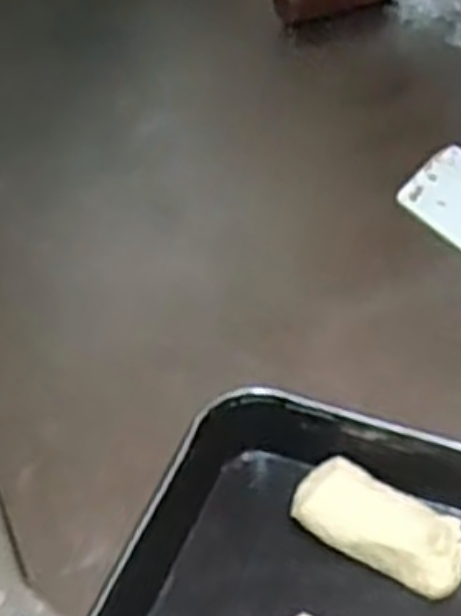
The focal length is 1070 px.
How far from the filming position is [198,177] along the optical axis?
81.2 cm

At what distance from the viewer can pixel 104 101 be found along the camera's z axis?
89.8 centimetres

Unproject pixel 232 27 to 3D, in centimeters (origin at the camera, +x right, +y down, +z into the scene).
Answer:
(0.3, -26.4, 101.7)

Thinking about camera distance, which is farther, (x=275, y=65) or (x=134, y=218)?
(x=275, y=65)

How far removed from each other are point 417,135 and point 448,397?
0.273 m

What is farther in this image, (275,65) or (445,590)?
(275,65)

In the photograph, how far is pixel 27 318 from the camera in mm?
724

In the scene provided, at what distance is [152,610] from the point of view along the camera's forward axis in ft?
1.851

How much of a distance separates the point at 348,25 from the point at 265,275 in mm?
355

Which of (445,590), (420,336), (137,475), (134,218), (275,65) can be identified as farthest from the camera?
(275,65)

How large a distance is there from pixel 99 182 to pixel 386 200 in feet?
0.712

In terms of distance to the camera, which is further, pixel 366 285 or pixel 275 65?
pixel 275 65

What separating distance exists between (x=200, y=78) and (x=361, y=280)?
0.285 m

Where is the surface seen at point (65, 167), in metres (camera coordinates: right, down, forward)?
(-0.128, -0.109, 0.838)

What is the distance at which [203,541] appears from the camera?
0.591 meters

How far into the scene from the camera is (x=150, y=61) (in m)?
0.961

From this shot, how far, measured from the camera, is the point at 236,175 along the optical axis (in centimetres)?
81.5

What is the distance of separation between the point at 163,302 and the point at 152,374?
61 mm

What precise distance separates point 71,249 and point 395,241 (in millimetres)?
232

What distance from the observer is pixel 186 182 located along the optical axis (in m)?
0.809

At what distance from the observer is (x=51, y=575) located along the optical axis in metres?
0.583

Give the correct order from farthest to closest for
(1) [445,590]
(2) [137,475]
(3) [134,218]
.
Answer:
1. (3) [134,218]
2. (2) [137,475]
3. (1) [445,590]

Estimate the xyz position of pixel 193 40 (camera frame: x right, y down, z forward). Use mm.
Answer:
(-34, -245, 993)
